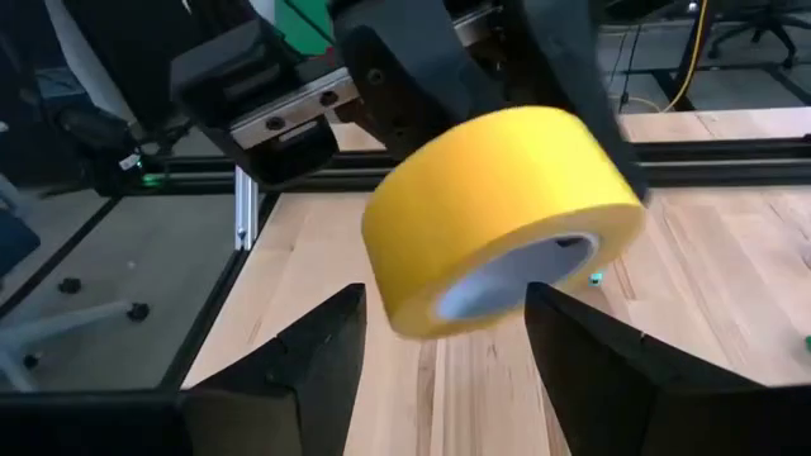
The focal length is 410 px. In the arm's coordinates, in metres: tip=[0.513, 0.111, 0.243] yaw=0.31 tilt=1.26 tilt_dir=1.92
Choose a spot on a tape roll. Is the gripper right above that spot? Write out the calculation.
Tape roll: pixel (506, 215)
Going straight down, the gripper lands at: (455, 299)
Offset right in the picture ≈ 0.010 m
Offset up in the picture ≈ -0.015 m (measured parallel to the ground, though from here the point appears above the landing spot)
Picture right, in the arm's axes = (cos(yaw), sin(yaw)) = (cos(0.31), sin(0.31)) = (0.952, 0.305)
Picture up, in the arm's axes = (-sin(yaw), cos(yaw)) = (-0.305, 0.952)
Move = offset right × picture right + offset up × picture up = 0.010 × (0.952, 0.305) + (-0.015) × (-0.305, 0.952) = (0.014, -0.011) m
New position = tip + move = (0.513, 0.111) + (0.014, -0.011) = (0.527, 0.100) m
Distance to move = √(0.014² + (-0.011)²) = 0.018 m
Lined up (within 0.02 m)? 0.018 < 0.02, so yes
